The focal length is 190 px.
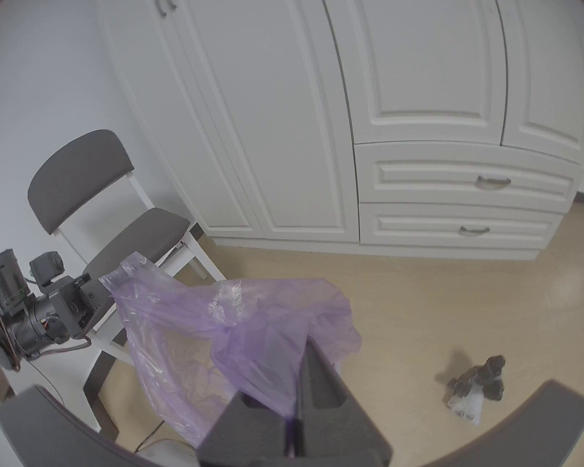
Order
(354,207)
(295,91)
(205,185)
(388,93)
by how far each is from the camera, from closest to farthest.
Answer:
(388,93) < (295,91) < (354,207) < (205,185)

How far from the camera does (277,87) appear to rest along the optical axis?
0.401m

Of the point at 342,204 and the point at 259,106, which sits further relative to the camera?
the point at 342,204

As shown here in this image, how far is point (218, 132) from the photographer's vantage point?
1.765 ft

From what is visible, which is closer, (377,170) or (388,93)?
(388,93)

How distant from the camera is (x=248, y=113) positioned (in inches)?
18.52

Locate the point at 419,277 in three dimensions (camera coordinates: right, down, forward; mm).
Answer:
(455, 154, 579)

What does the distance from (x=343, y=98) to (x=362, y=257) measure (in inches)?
22.08

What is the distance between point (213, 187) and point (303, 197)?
37.5cm

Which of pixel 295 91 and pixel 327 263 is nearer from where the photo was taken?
pixel 295 91

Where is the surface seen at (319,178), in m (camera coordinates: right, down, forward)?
(0.083, -0.168, 0.553)

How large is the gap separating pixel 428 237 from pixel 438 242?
0.152ft

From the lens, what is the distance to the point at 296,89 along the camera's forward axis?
1.294 feet

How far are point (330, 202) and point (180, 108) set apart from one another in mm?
601

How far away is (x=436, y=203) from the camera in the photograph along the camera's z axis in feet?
1.532

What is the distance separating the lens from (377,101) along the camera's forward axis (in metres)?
0.358

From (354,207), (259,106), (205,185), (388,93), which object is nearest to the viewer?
(388,93)

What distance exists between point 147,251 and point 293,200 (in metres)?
0.464

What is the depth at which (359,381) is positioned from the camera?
0.404 meters

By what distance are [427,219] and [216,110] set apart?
73.1cm

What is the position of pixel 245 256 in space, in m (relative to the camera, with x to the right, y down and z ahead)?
(-0.233, 0.114, 0.921)

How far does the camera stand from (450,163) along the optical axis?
37.6 cm

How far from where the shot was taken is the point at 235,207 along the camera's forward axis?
759 millimetres
